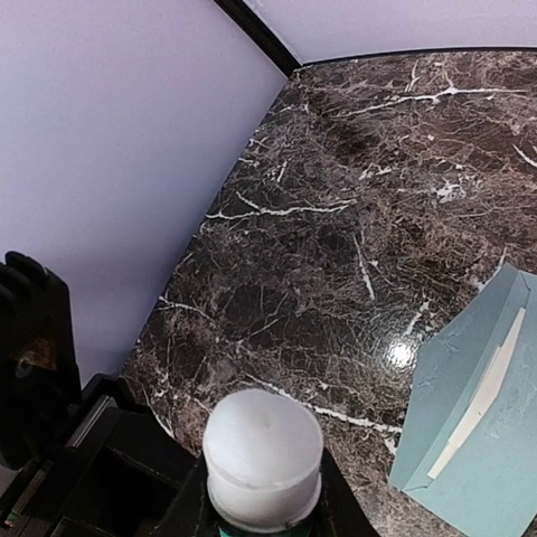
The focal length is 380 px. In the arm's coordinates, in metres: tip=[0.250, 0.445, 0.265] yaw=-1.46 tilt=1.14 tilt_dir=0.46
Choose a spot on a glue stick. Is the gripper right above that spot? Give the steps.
Glue stick: at (262, 448)
Spot straight below the gripper: (450, 464)
Error right in the picture ≈ 0.026 m (as if seen from straight overhead; perspective puts the point's pixel left of the landing spot)
Error up in the picture ≈ -0.001 m
Picture right, in the arm's axes = (cos(yaw), sin(yaw)) = (cos(-1.46), sin(-1.46)) = (0.111, -0.994)
Picture up, in the arm's axes = (-sin(yaw), cos(yaw)) = (0.994, 0.111)
Move = error right × picture right + error up × picture up = 0.026 × (0.111, -0.994) + (-0.001) × (0.994, 0.111) = (0.002, -0.026) m
Goal = tip + move = (0.250, 0.445) + (0.002, -0.026) = (0.252, 0.419) m
Distance to move = √(0.002² + (-0.026)²) = 0.026 m
Lined up (within 0.02 m)? 0.026 ≥ 0.02, so no
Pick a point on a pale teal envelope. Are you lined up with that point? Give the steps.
Pale teal envelope: at (530, 421)
Spot straight below the gripper: (450, 464)
Error right in the picture ≈ 0.073 m
Error up in the picture ≈ 0.019 m
Picture right, in the arm's axes = (cos(yaw), sin(yaw)) = (cos(-1.46), sin(-1.46)) = (0.111, -0.994)
Picture up, in the arm's axes = (-sin(yaw), cos(yaw)) = (0.994, 0.111)
Move = error right × picture right + error up × picture up = 0.073 × (0.111, -0.994) + 0.019 × (0.994, 0.111) = (0.027, -0.070) m
Goal = tip + move = (0.250, 0.445) + (0.027, -0.070) = (0.277, 0.375) m
Distance to move = √(0.027² + (-0.070)²) = 0.075 m
Lined up (within 0.02 m)? 0.075 ≥ 0.02, so no
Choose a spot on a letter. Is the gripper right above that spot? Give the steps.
Letter: at (482, 392)
Spot straight below the gripper: (450, 464)
Error right in the picture ≈ 0.037 m
Error up in the picture ≈ 0.054 m
Picture right, in the arm's axes = (cos(yaw), sin(yaw)) = (cos(-1.46), sin(-1.46)) = (0.111, -0.994)
Picture up, in the arm's axes = (-sin(yaw), cos(yaw)) = (0.994, 0.111)
Move = error right × picture right + error up × picture up = 0.037 × (0.111, -0.994) + 0.054 × (0.994, 0.111) = (0.058, -0.031) m
Goal = tip + move = (0.250, 0.445) + (0.058, -0.031) = (0.308, 0.414) m
Distance to move = √(0.058² + (-0.031)²) = 0.066 m
Lined up (within 0.02 m)? 0.066 ≥ 0.02, so no
